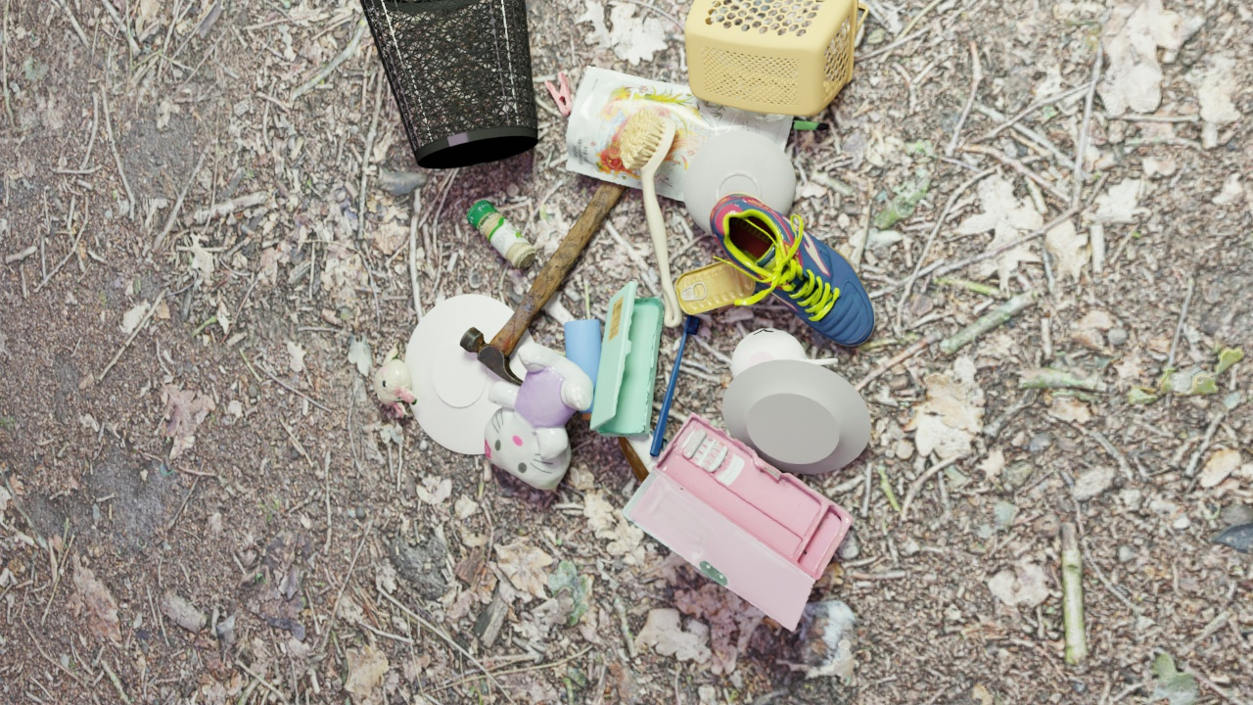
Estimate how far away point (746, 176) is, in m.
1.036
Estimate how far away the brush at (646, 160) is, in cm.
110.1
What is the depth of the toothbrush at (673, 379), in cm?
111.6
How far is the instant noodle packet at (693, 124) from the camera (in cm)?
111.7
